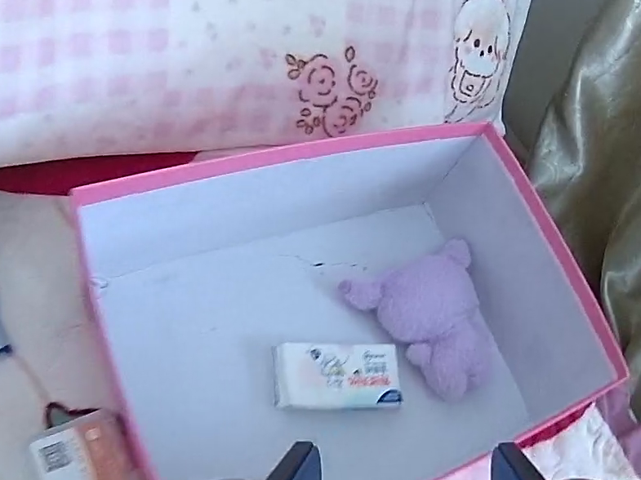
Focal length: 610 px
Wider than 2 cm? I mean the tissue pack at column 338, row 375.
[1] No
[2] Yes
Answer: 2
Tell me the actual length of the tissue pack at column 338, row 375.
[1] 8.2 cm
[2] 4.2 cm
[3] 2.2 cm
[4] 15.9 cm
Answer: 1
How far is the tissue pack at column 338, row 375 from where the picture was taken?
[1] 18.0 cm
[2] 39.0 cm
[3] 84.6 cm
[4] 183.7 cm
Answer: 2
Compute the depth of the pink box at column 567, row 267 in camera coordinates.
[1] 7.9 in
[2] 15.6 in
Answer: 2
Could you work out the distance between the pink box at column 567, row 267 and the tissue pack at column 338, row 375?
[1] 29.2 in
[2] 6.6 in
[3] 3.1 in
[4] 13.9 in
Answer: 2
